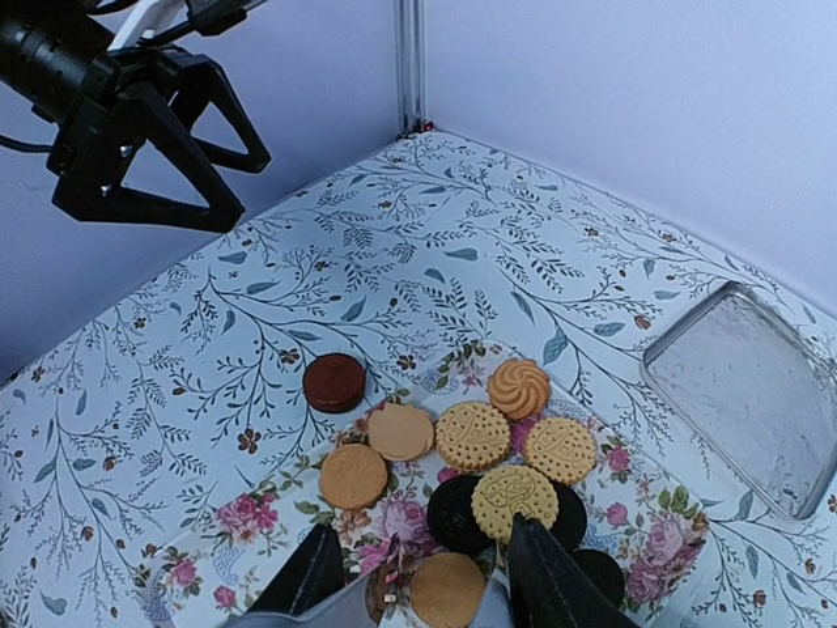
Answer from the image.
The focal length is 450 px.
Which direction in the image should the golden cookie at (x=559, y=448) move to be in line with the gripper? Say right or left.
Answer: left
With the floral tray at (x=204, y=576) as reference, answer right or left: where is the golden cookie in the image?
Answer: right
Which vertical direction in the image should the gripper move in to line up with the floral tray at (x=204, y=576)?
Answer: down
